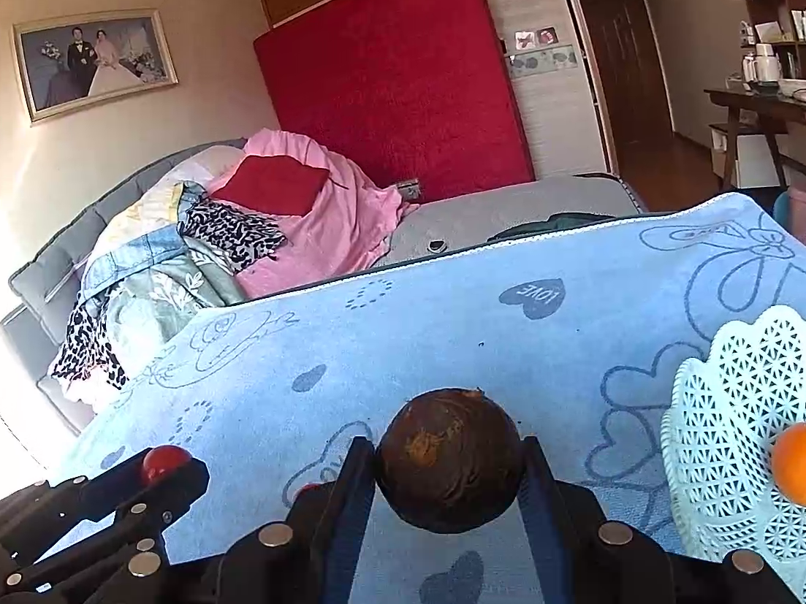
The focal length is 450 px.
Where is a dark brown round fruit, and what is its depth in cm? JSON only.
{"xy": [448, 453], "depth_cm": 10.6}
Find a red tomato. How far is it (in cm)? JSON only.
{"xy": [160, 460], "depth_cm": 17.5}
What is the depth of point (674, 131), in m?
4.33
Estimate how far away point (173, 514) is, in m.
0.15
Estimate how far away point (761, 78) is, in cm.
142.1
